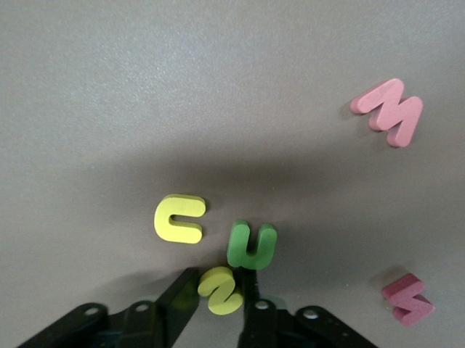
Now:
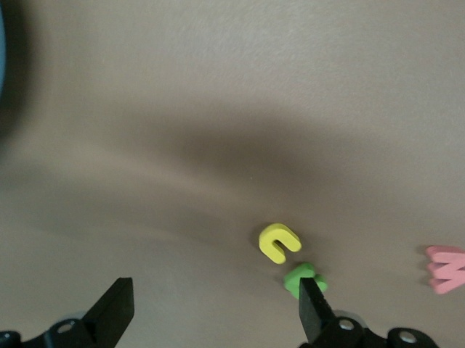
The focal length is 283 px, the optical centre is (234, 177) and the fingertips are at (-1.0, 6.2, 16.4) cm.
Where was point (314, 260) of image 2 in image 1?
[241, 214]
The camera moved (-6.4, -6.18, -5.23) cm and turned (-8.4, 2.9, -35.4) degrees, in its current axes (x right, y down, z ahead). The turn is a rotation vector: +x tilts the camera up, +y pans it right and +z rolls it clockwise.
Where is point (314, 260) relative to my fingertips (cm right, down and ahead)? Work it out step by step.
Match in image 1: (241, 214)
Lens distortion: small
Without the rotation = (241, 214) rotated by (8.4, -2.9, 35.4) degrees = (217, 168)
Disparity in x = 217 - 314 = -97 px
Pixels from centre = 217 - 234 = -17 px
Depth = (focal length · move right - pixels from centre · move ahead) / disparity = (283 · (-6.4) - (-17) · (-5.23)) / (-97) = (-1811.2 - 88.91) / (-97) = -1900.11 / (-97) = 19.6 cm
Right of the camera = (x - centre x) · depth / focal length = (314 - 234) · 19.6 / 283 = 5.5 cm
Down from the camera = (y - centre y) · depth / focal length = (260 - 177) · 19.6 / 283 = 5.7 cm
Offset = (right, down, depth) - fingertips = (5.5, 5.7, 19.6) - (-1.0, 6.2, 16.4) = (6.5, -0.5, 3.2) cm
Would closing now pinch that exact spot? no
